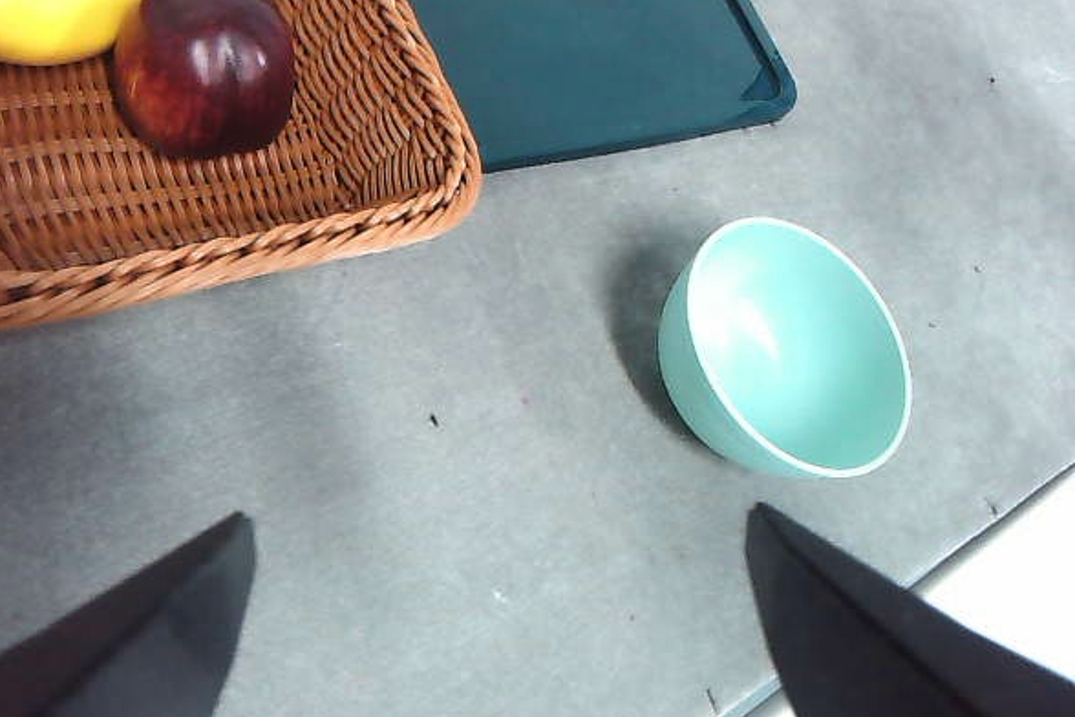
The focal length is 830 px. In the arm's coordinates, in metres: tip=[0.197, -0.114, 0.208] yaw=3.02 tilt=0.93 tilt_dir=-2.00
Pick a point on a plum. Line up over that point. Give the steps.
Plum: pixel (202, 66)
Spot straight below the gripper: (299, 681)
Error right in the image ≈ -0.065 m
Error up in the image ≈ 0.178 m
Image right, in the arm's axes = (cos(yaw), sin(yaw)) = (cos(3.02), sin(3.02)) = (-0.993, 0.121)
Image up, in the arm's axes = (-sin(yaw), cos(yaw)) = (-0.121, -0.993)
Move = error right × image right + error up × image up = -0.065 × (-0.993, 0.121) + 0.178 × (-0.121, -0.993) = (0.043, -0.185) m
Target = tip + move = (0.197, -0.114) + (0.043, -0.185) = (0.240, -0.299) m
Distance to move = √(0.043² + (-0.185)²) = 0.190 m
Already lined up (within 0.02 m)? 0.190 ≥ 0.02, so no
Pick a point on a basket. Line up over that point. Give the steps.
Basket: pixel (401, 167)
Spot straight below the gripper: (299, 681)
Error right in the image ≈ 0.010 m
Error up in the image ≈ 0.183 m
Image right, in the arm's axes = (cos(yaw), sin(yaw)) = (cos(3.02), sin(3.02)) = (-0.993, 0.121)
Image up, in the arm's axes = (-sin(yaw), cos(yaw)) = (-0.121, -0.993)
Move = error right × image right + error up × image up = 0.010 × (-0.993, 0.121) + 0.183 × (-0.121, -0.993) = (-0.032, -0.181) m
Target = tip + move = (0.197, -0.114) + (-0.032, -0.181) = (0.165, -0.295) m
Distance to move = √((-0.032)² + (-0.181)²) = 0.184 m
Already lined up (within 0.02 m)? 0.184 ≥ 0.02, so no
